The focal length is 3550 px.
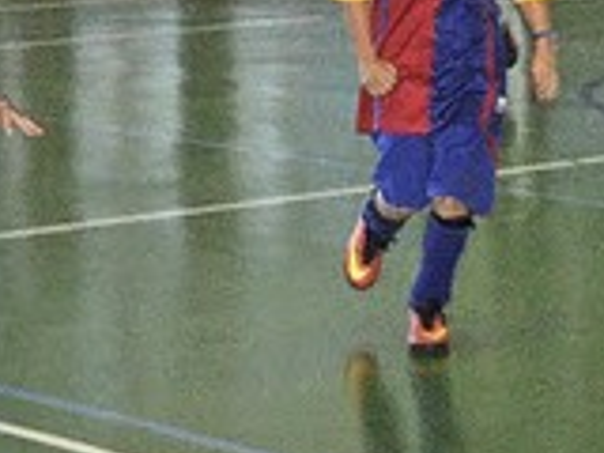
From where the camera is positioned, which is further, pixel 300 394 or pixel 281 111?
pixel 281 111

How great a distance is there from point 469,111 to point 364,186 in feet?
11.5

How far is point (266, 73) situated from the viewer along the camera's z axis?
712 inches

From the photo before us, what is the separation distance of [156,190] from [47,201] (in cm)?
50

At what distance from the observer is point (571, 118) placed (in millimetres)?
16331

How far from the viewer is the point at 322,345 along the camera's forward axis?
11185mm

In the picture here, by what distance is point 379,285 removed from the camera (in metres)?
12.2

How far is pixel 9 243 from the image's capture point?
42.7 ft

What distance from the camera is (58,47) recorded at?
1927 centimetres

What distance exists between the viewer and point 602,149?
1539 centimetres

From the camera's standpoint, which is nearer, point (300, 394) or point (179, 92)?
point (300, 394)

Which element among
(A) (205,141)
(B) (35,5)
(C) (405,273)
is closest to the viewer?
(C) (405,273)

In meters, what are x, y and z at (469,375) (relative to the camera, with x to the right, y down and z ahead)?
(0.51, 0.45, 10.75)

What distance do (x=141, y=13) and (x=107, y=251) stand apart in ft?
27.1

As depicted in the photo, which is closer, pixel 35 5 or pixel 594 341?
pixel 594 341

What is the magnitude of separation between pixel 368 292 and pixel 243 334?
81cm

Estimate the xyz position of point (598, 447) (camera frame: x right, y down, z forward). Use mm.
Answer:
(807, 603, 9755)

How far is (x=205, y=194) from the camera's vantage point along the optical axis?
14.2m

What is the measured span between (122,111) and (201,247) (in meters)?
3.80

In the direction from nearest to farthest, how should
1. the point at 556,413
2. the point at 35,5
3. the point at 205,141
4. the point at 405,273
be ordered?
the point at 556,413 < the point at 405,273 < the point at 205,141 < the point at 35,5

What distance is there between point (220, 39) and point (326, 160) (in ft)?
15.3

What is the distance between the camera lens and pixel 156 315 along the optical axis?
11.7 m

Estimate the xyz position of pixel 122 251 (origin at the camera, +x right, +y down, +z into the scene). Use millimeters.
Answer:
(-651, 89, 12898)
